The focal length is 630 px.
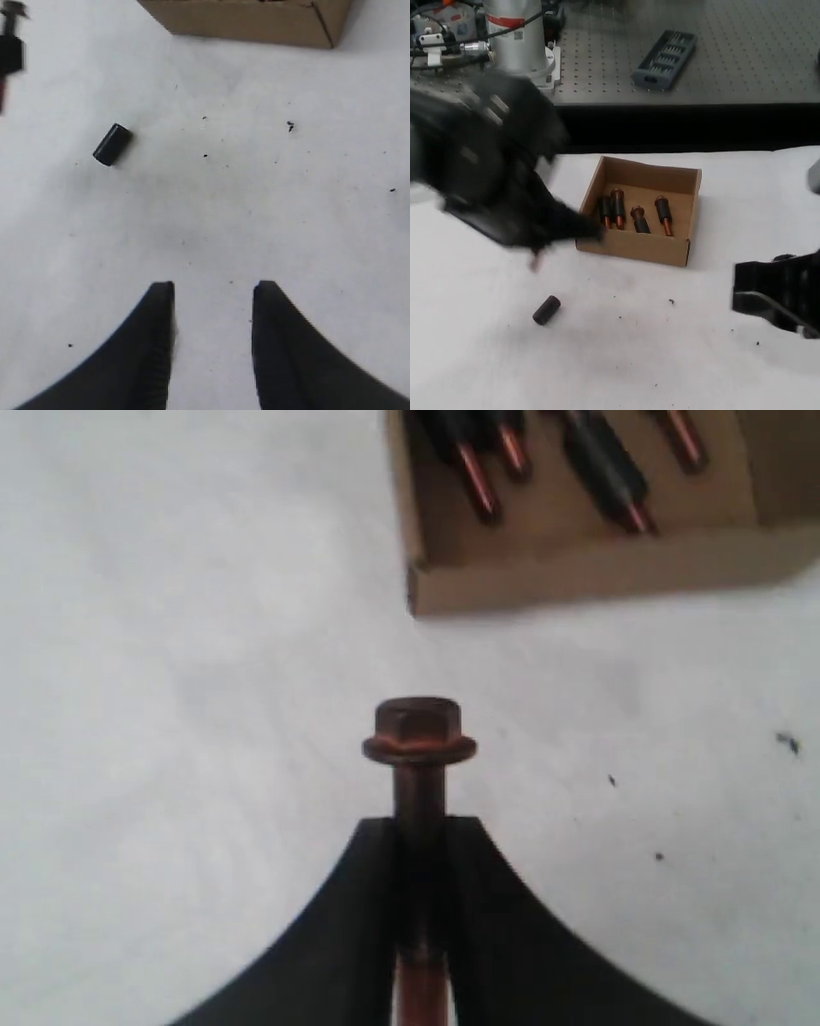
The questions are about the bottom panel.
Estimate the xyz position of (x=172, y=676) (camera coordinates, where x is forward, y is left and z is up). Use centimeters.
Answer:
(24.5, 9.2, 0.5)

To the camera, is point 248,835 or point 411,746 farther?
point 248,835

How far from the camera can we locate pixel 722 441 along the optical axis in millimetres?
262

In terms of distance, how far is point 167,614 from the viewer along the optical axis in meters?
0.25

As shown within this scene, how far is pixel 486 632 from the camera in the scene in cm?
25.1

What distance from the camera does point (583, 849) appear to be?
0.792 ft

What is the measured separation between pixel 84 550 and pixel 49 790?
0.305ft

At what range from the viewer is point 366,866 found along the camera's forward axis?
9.5 centimetres

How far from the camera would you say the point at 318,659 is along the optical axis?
0.25 metres

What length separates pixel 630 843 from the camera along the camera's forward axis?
0.24 metres

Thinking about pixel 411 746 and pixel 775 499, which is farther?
pixel 775 499

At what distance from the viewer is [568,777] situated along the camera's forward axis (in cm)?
24.5

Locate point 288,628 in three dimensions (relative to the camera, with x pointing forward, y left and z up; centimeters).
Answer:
(24.9, 4.8, 2.4)

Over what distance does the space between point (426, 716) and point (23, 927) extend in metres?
0.21

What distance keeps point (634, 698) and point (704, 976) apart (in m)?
0.10

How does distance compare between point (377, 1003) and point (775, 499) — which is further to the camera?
point (775, 499)

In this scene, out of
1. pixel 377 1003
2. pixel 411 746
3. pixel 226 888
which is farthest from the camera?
pixel 226 888

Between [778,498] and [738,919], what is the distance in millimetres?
161

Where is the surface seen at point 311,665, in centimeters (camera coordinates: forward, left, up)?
(24.7, 3.9, 1.0)

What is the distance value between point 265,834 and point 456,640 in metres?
0.10

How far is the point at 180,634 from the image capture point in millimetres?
247

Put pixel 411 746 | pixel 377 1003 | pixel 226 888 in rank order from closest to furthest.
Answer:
pixel 377 1003, pixel 411 746, pixel 226 888

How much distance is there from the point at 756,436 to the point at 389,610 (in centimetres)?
16.2
